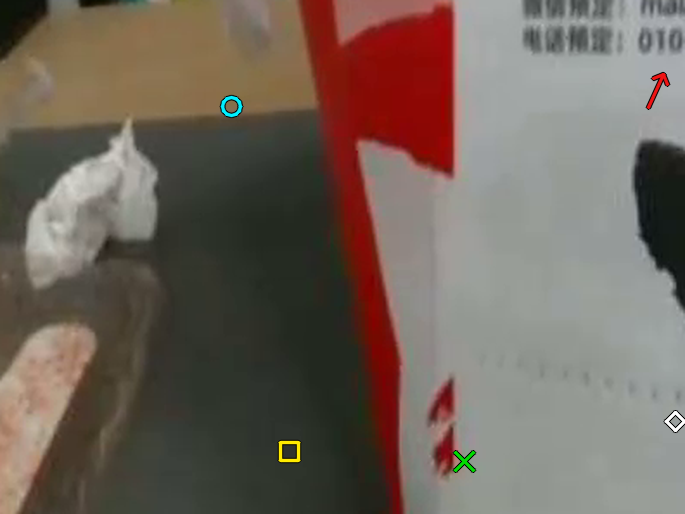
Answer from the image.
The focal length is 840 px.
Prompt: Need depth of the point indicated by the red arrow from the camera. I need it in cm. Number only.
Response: 19.4

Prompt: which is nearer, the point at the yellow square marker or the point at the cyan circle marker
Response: point at the yellow square marker

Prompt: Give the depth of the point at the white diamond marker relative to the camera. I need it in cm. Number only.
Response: 21.2

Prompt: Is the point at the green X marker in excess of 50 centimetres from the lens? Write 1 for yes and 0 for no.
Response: 0

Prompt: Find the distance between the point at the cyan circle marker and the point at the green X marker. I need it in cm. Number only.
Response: 41.3

